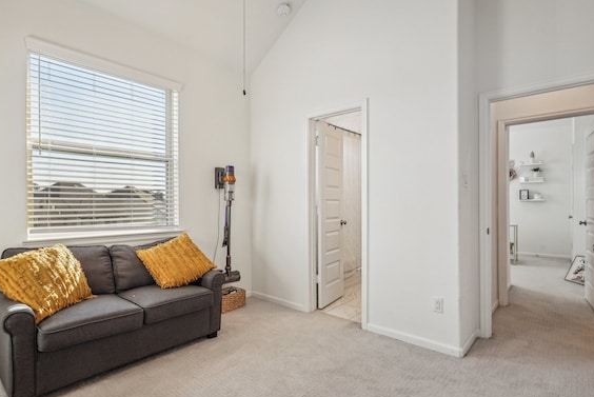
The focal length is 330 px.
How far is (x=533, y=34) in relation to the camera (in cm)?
269

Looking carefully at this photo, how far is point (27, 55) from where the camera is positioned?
2569 millimetres

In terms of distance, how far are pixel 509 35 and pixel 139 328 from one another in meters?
3.75

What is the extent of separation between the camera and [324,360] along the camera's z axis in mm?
2477

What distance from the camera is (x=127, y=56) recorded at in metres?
3.13

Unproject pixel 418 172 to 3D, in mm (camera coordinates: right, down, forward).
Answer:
(1027, -220, 2787)

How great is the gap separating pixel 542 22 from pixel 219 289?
345 centimetres

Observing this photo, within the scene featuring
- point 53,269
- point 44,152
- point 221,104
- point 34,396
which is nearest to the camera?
point 34,396

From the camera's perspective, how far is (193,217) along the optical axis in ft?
11.9

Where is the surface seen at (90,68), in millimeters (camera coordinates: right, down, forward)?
(-1827, -1140, 2911)

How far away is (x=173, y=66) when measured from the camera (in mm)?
3470

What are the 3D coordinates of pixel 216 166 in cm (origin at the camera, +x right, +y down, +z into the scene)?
(-94, -37, 384)

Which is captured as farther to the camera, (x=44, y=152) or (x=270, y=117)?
(x=270, y=117)

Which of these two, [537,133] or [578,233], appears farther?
[537,133]

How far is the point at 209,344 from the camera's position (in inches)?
108

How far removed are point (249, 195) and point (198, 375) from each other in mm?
2320

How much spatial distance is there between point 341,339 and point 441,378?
877 millimetres

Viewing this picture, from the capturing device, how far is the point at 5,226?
2431mm

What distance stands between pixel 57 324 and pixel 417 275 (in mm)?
2618

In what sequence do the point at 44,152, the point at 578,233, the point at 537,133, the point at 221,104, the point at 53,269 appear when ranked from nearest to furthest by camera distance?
the point at 53,269 → the point at 44,152 → the point at 221,104 → the point at 578,233 → the point at 537,133

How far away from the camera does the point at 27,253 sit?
2.25 metres

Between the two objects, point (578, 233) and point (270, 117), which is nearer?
point (270, 117)

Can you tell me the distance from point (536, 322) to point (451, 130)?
2242mm
